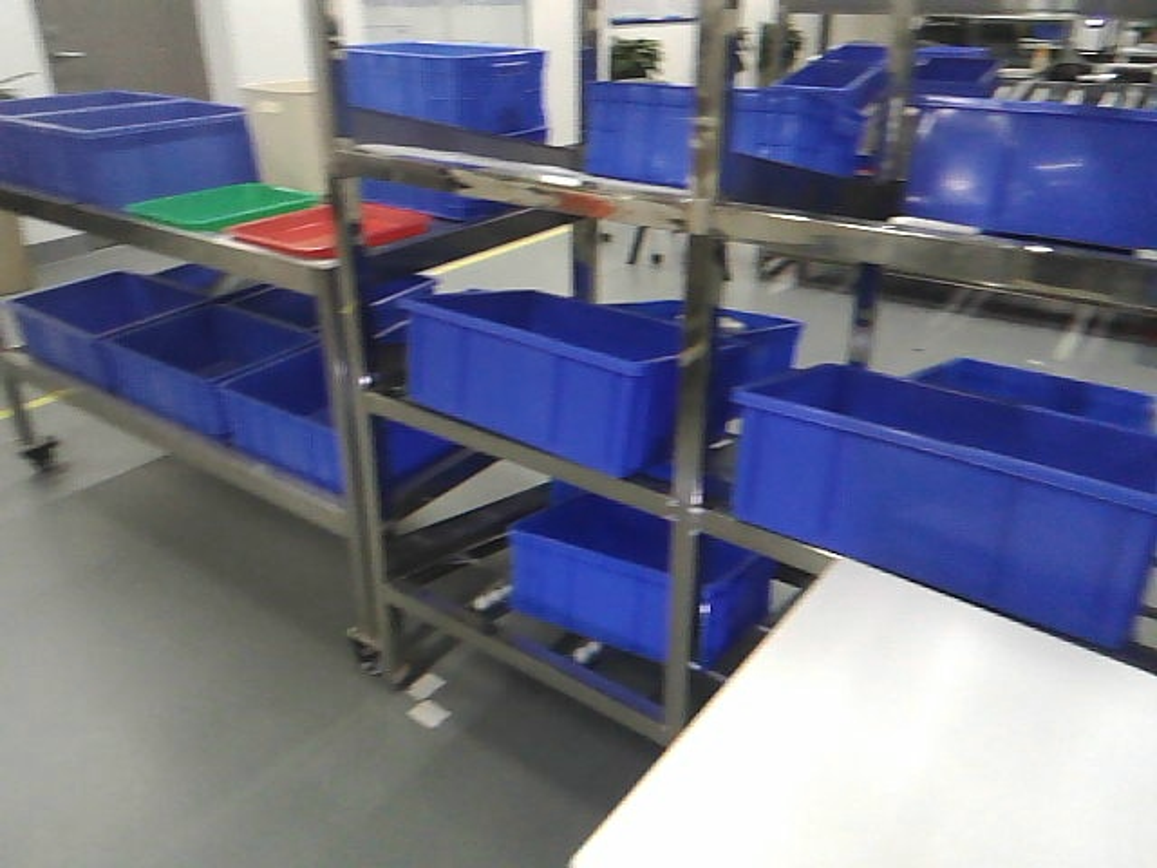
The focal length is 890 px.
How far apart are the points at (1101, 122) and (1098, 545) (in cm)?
55.9
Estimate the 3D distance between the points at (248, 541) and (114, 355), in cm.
57.5
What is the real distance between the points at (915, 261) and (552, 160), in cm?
109.7
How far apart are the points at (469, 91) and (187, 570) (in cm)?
142.9
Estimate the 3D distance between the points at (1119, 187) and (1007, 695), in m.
0.72
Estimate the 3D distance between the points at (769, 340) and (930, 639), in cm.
92.0
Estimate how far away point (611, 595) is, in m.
1.55
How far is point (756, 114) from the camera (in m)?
1.43
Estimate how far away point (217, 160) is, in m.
2.14
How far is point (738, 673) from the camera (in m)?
0.82
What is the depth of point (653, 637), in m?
1.50
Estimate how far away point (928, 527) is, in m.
1.01
